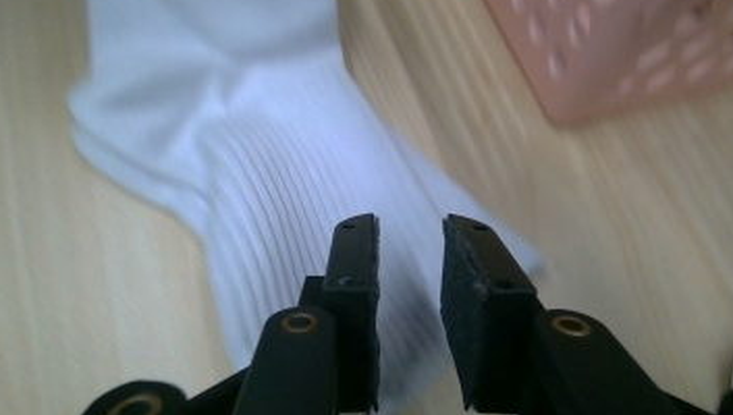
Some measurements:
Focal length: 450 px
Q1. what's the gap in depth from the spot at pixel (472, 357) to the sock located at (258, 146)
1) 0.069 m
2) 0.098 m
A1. 1)

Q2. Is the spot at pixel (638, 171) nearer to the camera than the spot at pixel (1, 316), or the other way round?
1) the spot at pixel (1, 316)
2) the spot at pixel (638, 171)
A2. 1)

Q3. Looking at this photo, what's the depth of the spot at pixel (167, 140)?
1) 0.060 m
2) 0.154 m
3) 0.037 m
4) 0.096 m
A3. 2)

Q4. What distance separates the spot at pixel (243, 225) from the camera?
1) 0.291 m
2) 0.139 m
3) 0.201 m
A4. 2)

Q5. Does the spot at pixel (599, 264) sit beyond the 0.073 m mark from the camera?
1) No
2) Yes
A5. 2)

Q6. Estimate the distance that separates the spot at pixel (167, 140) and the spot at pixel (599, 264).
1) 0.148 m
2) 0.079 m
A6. 1)

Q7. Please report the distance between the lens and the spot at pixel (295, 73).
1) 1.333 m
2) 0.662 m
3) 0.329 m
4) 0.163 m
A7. 4)

